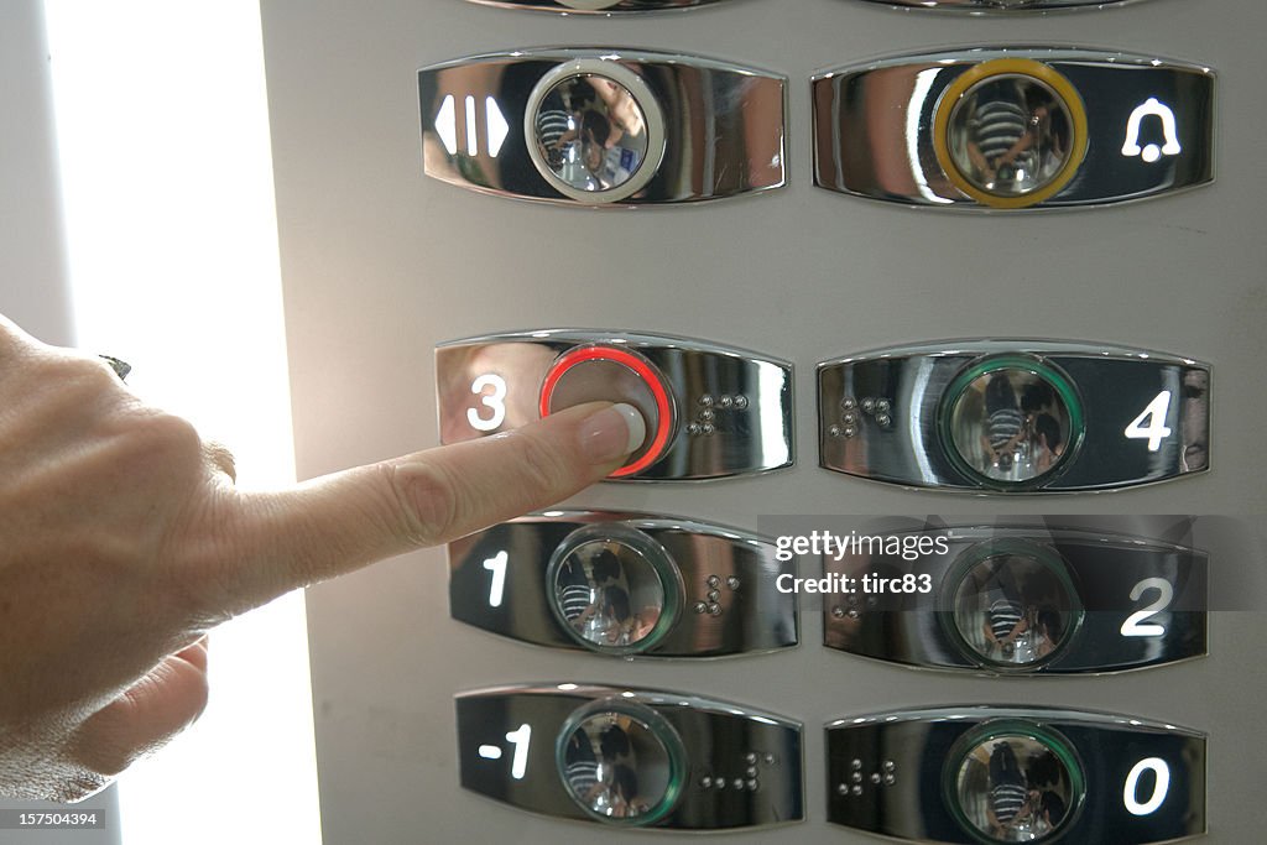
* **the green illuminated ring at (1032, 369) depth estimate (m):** 0.365
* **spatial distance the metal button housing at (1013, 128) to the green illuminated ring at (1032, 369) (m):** 0.049
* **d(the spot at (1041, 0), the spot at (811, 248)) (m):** 0.068
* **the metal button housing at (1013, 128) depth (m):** 0.356
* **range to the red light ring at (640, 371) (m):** 0.385
